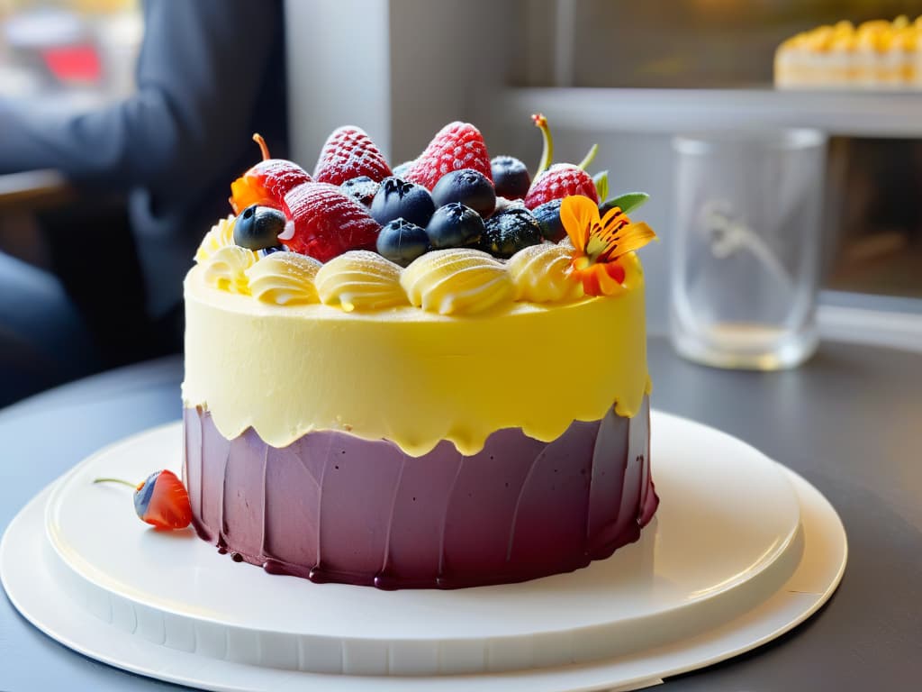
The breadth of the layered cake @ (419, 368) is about 5 inches.
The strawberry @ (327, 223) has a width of 1 inch.
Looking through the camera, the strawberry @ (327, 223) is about 19 inches away.
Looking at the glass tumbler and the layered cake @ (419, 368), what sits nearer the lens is the layered cake.
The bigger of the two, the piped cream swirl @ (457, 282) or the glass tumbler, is the glass tumbler.
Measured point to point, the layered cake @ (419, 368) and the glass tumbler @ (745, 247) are 12 inches apart.
